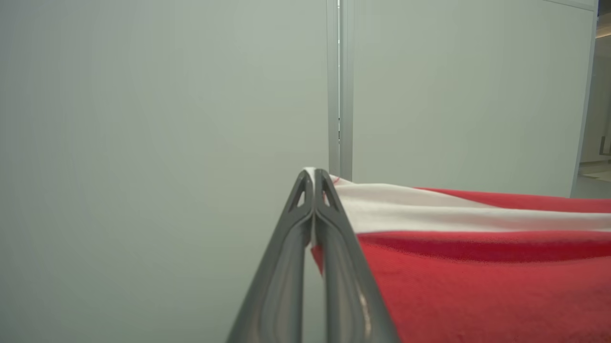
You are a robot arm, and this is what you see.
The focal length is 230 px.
estimated depth of the point at column 345, row 28: 564 millimetres
Distance (the point at column 187, row 99, the point at column 411, row 73): 578 millimetres
the point at column 236, row 45 depth estimate: 550 millimetres
the point at column 187, row 99 depth estimate: 551 millimetres
estimated depth of the point at column 411, row 73: 620 millimetres
